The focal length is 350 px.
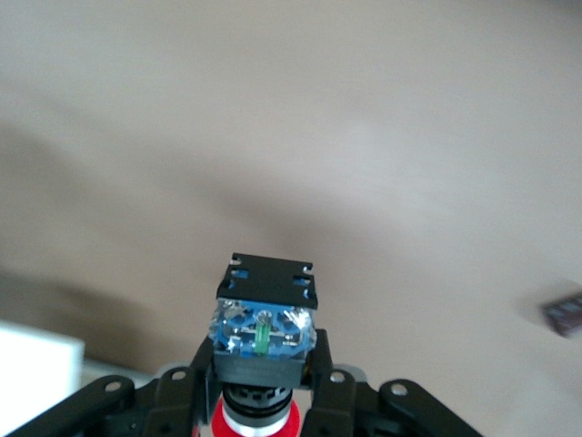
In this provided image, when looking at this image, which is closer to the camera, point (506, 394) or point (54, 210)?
point (506, 394)

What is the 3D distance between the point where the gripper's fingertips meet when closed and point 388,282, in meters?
0.242

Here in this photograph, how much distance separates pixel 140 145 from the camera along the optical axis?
15.58 inches

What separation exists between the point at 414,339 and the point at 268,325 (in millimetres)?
308

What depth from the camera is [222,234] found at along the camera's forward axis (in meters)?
0.395

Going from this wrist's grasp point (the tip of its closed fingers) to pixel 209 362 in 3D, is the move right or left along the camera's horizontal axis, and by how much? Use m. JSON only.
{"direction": "left", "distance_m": 0.020}

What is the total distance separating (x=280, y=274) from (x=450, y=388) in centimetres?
34.2

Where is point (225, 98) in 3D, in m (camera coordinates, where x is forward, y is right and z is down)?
(0.379, -0.073, -0.131)

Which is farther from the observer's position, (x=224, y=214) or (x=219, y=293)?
(x=224, y=214)

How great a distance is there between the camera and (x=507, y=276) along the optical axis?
1.185ft

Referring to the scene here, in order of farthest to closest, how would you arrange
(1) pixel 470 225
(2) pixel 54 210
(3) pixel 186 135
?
(2) pixel 54 210 > (3) pixel 186 135 > (1) pixel 470 225

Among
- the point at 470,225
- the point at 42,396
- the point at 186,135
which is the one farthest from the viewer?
the point at 186,135

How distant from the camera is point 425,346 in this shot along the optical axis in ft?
1.243

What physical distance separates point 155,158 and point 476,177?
344 millimetres

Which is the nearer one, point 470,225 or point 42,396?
point 42,396

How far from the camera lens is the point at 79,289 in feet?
1.384

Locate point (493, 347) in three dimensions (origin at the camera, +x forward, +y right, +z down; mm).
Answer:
(370, 212, 135)

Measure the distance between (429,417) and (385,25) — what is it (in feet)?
1.191

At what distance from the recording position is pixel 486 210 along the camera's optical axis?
1.173 ft

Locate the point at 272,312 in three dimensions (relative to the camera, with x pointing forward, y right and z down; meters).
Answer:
(0.121, -0.007, 0.032)

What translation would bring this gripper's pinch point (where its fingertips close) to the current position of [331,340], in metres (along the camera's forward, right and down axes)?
(0.227, 0.053, 0.074)

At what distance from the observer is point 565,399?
36.6 centimetres

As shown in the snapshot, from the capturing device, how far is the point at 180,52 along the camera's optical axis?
38.0 centimetres

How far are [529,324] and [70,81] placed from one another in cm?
56.9

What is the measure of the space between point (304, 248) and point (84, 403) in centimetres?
29.3

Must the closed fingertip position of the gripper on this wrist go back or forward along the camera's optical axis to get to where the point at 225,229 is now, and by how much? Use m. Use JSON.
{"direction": "forward", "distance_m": 0.230}

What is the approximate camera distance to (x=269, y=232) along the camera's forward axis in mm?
388
